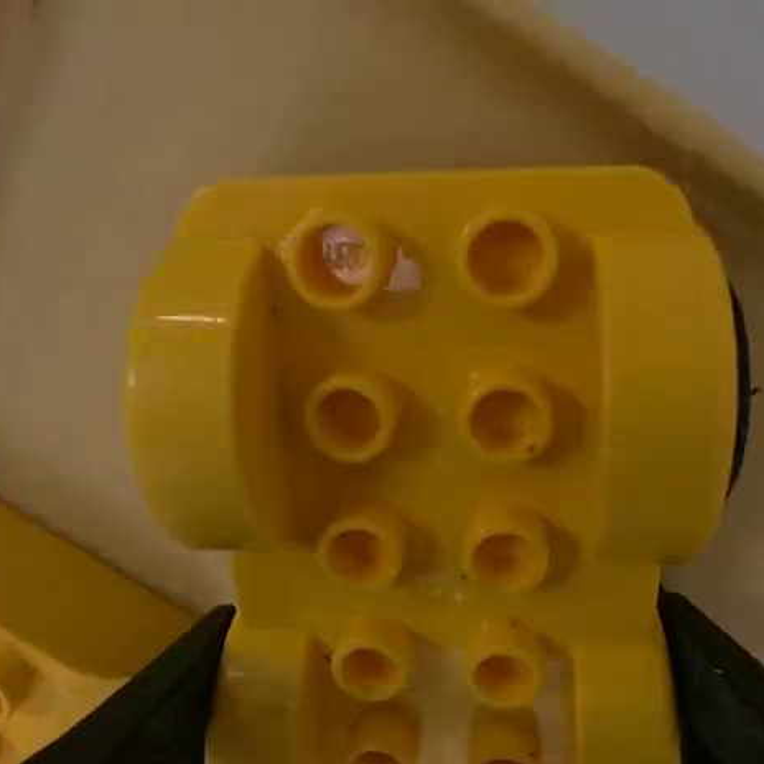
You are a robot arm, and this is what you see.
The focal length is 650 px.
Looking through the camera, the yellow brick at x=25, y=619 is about 0.090 m away.
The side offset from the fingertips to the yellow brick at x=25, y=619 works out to 0.060 m left.
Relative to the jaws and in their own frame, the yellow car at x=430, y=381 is 0.002 m left, 0.046 m up and 0.012 m back.
